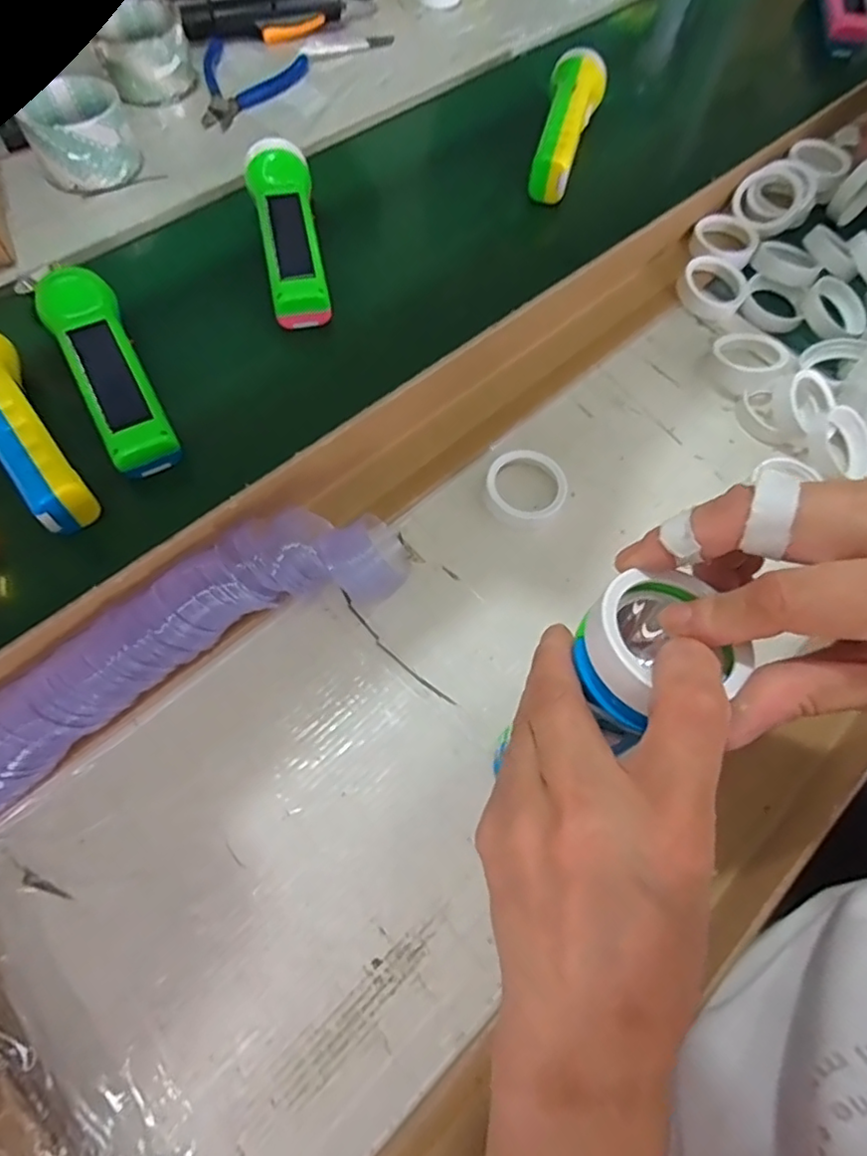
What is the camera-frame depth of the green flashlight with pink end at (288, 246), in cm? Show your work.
Edge pixels: (271, 138), (302, 329)
Physical size parallel to the image plane ≈ 15.5 cm
Size in the image = √((302 − 271)² + (329 − 138)²) = 193 px
Focal length ≈ 610 px
Depth = focal length × physical size ÷ size in the image = 610 × 15.5 ÷ 193 = 49.0 cm
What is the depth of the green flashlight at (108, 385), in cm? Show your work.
Edge pixels: (58, 268), (160, 472)
Physical size parallel to the image plane ≈ 15.7 cm
Size in the image = √((160 − 58)² + (472 − 268)²) = 228 px
Depth = focal length × physical size ÷ size in the image = 610 × 15.7 ÷ 228 = 42.0 cm
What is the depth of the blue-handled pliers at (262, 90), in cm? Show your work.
Edge pixels: (203, 69), (309, 69)
Physical size parallel to the image plane ≈ 10.5 cm
Size in the image = 309 − 203 = 106 px
Depth = focal length × physical size ÷ size in the image = 610 × 10.5 ÷ 106 = 60.4 cm
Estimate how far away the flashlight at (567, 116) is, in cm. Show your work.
Edge pixels: (587, 48), (548, 206)
Physical size parallel to the image plane ≈ 15.2 cm
Size in the image = √((587 − 548)² + (206 − 48)²) = 163 px
Depth = focal length × physical size ÷ size in the image = 610 × 15.2 ÷ 163 = 56.9 cm
